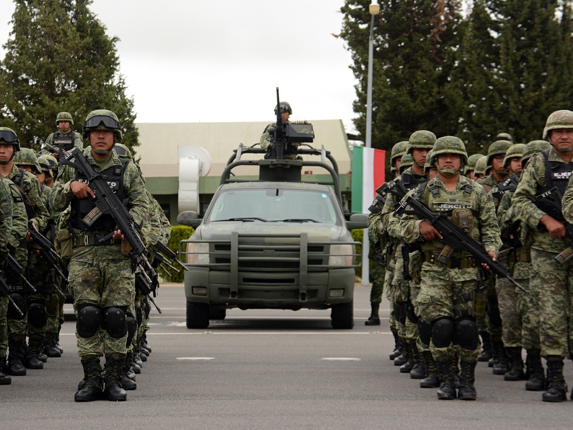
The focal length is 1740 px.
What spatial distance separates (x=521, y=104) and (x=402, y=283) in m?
45.9

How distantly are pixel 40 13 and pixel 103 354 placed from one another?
39761 mm

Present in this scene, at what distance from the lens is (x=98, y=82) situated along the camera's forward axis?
2046 inches

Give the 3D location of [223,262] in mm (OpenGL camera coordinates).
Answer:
(-836, -636, -23216)

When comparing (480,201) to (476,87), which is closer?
(480,201)

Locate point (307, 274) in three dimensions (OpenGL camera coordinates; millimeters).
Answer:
(271, -791, -23045)

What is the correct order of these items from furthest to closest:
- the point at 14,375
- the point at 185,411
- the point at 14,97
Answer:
the point at 14,97 → the point at 14,375 → the point at 185,411

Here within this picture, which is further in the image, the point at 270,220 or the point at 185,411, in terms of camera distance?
the point at 270,220

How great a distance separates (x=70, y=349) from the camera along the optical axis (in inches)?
799

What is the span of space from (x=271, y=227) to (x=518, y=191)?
8770mm

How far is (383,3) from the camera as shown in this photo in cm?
6858

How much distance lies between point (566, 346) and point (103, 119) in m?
4.14

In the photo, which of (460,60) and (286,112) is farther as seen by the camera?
(460,60)

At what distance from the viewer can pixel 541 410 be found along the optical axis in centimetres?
1292

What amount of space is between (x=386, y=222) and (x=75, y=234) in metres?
3.88

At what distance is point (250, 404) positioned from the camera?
13.3 metres

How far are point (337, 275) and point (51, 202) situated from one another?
9815mm

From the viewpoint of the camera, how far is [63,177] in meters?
14.2

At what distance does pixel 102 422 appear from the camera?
1172 centimetres

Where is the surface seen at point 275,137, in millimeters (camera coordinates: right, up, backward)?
(-178, 1291, -28932)

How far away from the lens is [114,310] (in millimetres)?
13511

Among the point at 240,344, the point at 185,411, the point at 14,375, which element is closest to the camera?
the point at 185,411

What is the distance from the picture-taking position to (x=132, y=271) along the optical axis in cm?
1378
